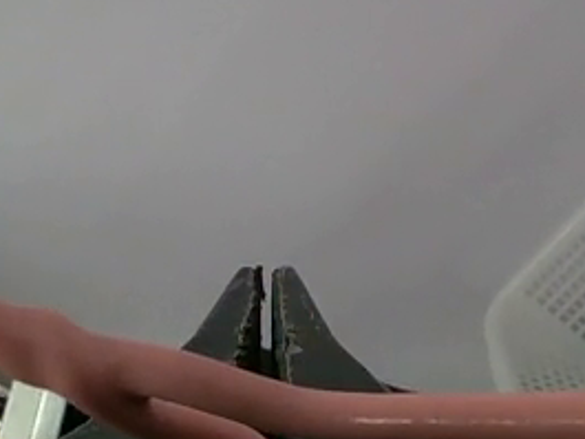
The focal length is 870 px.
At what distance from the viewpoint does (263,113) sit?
2.467 feet

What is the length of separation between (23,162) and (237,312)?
2.315 feet

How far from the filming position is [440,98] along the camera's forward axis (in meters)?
0.743

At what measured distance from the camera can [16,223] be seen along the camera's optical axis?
2.692 ft

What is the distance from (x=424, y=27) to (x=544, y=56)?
0.346 feet

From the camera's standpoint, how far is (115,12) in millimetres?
700

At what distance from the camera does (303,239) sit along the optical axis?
0.826m

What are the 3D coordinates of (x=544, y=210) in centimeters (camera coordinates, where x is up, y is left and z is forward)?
(0.9, -23.4, 80.8)

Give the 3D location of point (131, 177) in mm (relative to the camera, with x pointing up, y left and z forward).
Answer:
(39, 147, 789)

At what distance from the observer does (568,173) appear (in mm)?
786

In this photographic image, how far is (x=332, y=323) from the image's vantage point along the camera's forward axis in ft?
2.901

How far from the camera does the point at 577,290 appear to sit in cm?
81.9

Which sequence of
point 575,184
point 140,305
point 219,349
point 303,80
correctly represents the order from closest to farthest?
point 219,349 → point 303,80 → point 575,184 → point 140,305

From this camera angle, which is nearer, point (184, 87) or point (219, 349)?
point (219, 349)

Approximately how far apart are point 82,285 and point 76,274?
0.015 metres

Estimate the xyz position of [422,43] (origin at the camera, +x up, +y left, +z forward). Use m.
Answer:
(0.148, -0.109, 0.715)

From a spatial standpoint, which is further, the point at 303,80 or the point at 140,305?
the point at 140,305

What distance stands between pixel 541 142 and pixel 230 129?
10.89 inches

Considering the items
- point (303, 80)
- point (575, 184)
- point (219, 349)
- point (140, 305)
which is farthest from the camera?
point (140, 305)

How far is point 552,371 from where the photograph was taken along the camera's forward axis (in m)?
0.808

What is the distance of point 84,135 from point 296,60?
202 mm

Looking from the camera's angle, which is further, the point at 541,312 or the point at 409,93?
the point at 541,312

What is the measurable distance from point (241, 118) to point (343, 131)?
9.0 cm
